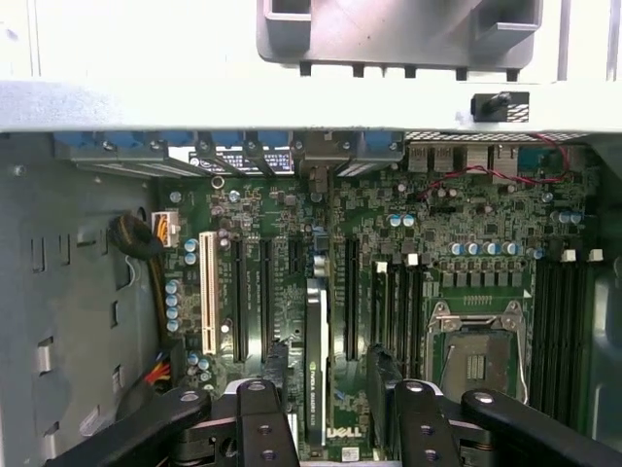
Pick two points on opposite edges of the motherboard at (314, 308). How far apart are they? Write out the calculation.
Physical size ≈ 27.6 cm
Endpoints: (168, 320), (539, 291)
Apparent size = sqrt((539 - 168)^2 + (320 - 291)^2) = 372 px
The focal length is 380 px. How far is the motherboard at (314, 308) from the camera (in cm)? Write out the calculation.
Depth = focal length * physical size / apparent size = 380 * 27.6 / 372 = 28.2 cm
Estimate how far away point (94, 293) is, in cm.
19.9
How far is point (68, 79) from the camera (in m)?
0.119
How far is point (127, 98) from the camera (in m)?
0.121
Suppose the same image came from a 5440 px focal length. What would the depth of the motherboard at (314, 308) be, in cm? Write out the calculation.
Depth = focal length * physical size / apparent size = 5440 * 27.6 / 372 = 403.6 cm
